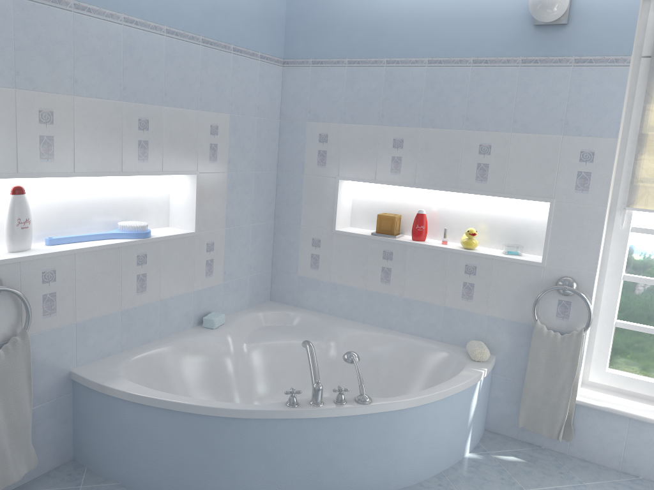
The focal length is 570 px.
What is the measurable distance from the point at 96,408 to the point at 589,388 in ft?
8.24

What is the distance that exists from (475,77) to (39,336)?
247cm

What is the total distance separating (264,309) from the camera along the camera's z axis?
3.70m

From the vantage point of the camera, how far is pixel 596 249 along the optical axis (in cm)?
283

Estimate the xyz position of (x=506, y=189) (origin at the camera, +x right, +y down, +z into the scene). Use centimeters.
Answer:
(95, -29, 302)

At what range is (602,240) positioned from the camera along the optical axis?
2.84 meters

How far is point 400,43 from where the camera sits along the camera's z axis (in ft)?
10.5

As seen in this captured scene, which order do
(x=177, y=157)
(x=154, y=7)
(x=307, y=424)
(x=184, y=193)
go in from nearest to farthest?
(x=307, y=424)
(x=154, y=7)
(x=177, y=157)
(x=184, y=193)

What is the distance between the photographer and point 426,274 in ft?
10.8

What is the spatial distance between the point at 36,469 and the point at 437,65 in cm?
281

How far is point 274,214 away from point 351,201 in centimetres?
53

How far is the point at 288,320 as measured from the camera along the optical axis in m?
3.68

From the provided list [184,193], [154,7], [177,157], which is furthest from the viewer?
[184,193]

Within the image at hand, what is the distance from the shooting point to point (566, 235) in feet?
9.50

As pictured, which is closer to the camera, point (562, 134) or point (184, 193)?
point (562, 134)

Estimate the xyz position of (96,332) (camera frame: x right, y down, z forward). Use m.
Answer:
(-1.09, 0.41, 2.67)

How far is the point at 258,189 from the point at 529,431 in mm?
2127

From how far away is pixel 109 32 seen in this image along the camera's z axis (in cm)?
249

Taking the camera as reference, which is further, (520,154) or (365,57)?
(365,57)

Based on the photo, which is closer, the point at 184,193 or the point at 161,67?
the point at 161,67

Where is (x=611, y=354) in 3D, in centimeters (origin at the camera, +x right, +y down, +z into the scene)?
(153, 59, 304)

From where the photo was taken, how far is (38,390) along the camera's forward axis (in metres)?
2.45

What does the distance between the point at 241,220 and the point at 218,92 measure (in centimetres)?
78
